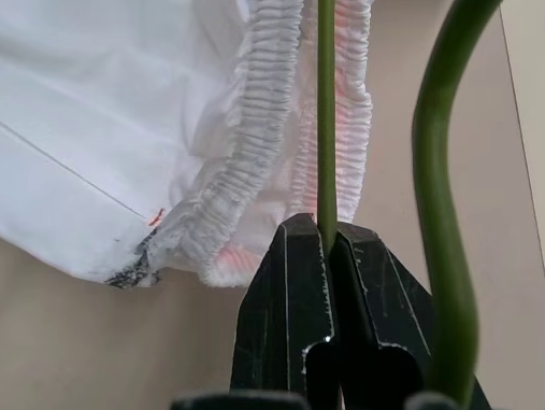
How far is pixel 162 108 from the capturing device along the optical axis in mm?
199

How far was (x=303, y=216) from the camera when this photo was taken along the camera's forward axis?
0.086m

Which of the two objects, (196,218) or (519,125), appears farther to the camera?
(519,125)

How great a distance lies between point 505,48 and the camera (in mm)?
306

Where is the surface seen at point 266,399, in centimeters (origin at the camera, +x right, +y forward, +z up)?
(-0.1, 4.8, -2.2)

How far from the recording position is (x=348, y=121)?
0.436 ft

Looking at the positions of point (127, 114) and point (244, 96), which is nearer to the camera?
point (244, 96)

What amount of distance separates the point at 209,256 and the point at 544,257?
0.286 meters

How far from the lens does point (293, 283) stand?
65 millimetres

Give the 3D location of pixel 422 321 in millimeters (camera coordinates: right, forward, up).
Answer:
(22, 61, -17)

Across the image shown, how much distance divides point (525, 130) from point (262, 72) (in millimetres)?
276

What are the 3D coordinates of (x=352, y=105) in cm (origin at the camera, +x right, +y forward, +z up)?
(2.5, 13.2, 3.1)

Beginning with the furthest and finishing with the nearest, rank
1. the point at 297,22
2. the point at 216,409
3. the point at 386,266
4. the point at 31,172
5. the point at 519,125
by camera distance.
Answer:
the point at 519,125
the point at 31,172
the point at 297,22
the point at 386,266
the point at 216,409

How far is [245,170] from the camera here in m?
0.107

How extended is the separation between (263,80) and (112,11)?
0.132 metres

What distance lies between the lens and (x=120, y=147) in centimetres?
18.9

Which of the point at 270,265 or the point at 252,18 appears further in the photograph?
the point at 252,18

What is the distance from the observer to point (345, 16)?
0.119m

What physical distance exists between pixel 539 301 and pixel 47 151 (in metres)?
0.316

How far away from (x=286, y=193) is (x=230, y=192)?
22 mm

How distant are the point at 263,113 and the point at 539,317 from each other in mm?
283

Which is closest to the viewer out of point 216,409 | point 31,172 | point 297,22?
point 216,409

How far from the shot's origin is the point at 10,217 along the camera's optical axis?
6.13 inches
